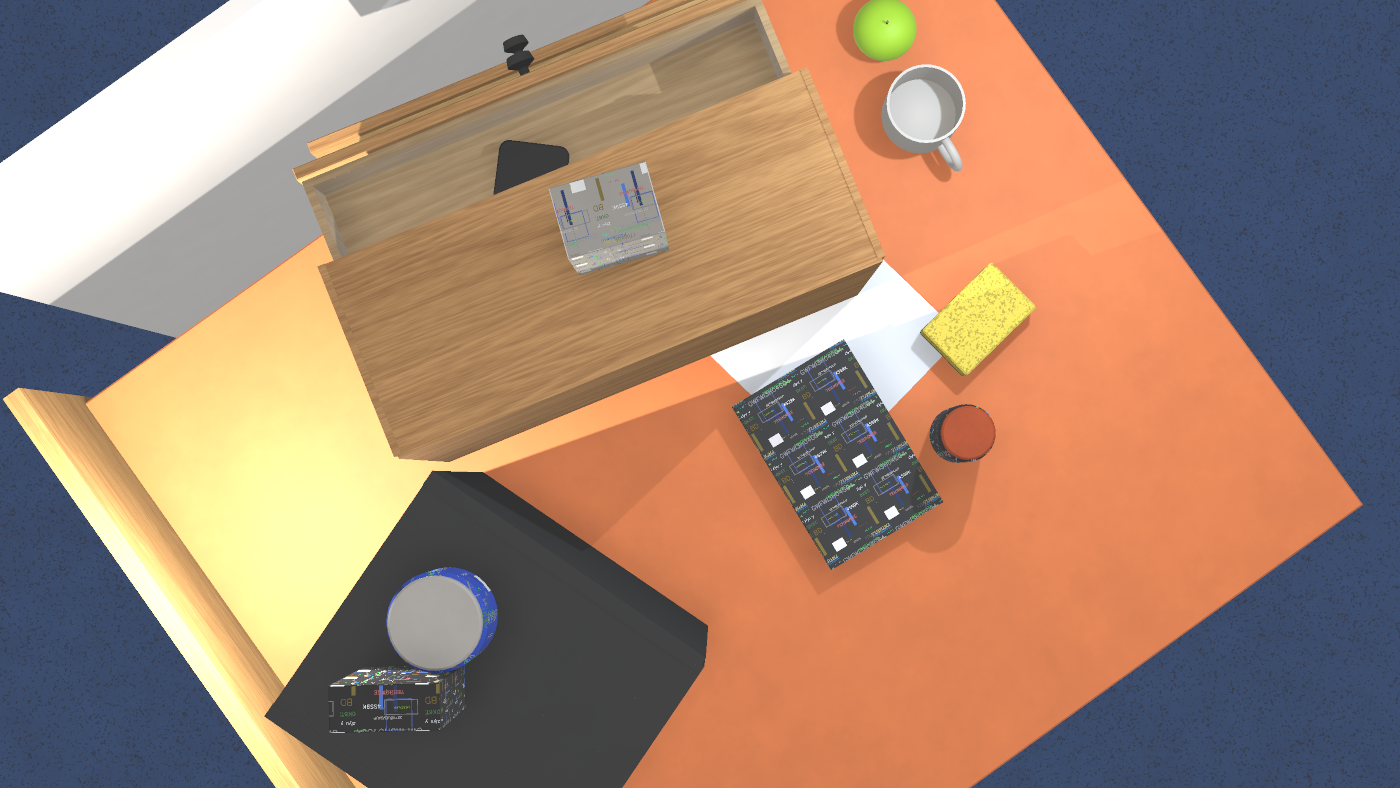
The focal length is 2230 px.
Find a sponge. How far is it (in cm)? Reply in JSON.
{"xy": [977, 319], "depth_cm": 246.5}
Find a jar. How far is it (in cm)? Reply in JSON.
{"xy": [441, 619], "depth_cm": 193.7}
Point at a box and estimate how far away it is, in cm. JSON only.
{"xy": [395, 700], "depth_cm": 186.2}
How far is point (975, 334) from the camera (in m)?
2.46
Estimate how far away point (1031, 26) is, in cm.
346.9
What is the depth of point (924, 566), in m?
2.49
